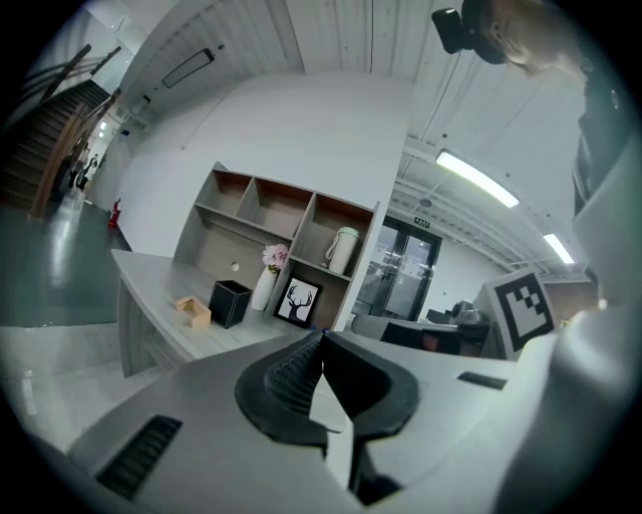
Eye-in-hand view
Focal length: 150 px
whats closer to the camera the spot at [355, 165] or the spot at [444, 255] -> The spot at [355, 165].
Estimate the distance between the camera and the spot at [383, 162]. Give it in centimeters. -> Around 70.7 cm.
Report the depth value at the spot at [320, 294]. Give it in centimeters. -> Around 66.5 cm.
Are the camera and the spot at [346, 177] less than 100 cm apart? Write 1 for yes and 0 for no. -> 1
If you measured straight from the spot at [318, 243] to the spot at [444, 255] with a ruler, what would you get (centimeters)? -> Around 369.6 cm.
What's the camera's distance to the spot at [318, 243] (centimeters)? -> Around 68.9 cm.
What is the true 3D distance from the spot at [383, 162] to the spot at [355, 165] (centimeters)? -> Around 15.8 cm.
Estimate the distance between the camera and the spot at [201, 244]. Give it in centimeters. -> Around 75.6 cm.
